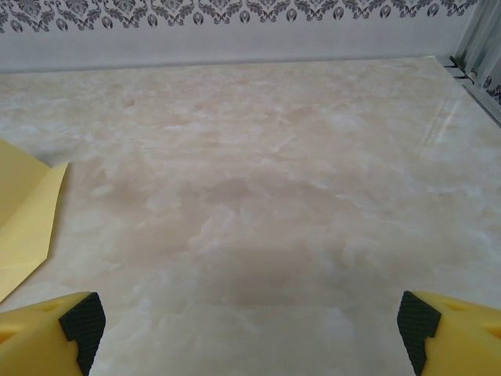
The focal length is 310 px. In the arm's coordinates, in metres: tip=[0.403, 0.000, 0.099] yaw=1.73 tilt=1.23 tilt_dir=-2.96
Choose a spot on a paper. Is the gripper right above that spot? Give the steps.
Paper: at (30, 184)
Going straight down, the gripper lands: below the picture
Gap right in the picture: about -0.184 m
Gap up in the picture: about 0.139 m
Picture right, in the arm's axes = (cos(yaw), sin(yaw)) = (cos(1.73), sin(1.73)) = (-0.159, 0.987)
Picture up, in the arm's axes = (-sin(yaw), cos(yaw)) = (-0.987, -0.159)
Move = gap right * picture right + gap up * picture up = -0.184 * (-0.159, 0.987) + 0.139 * (-0.987, -0.159) = (-0.108, -0.204) m
New position = tip + move = (0.403, 0.000) + (-0.108, -0.204) = (0.295, -0.204) m
Length of the move = sqrt((-0.108)^2 + (-0.204)^2) = 0.231 m
Lined up (within 0.02 m)? 0.231 >= 0.02, so no
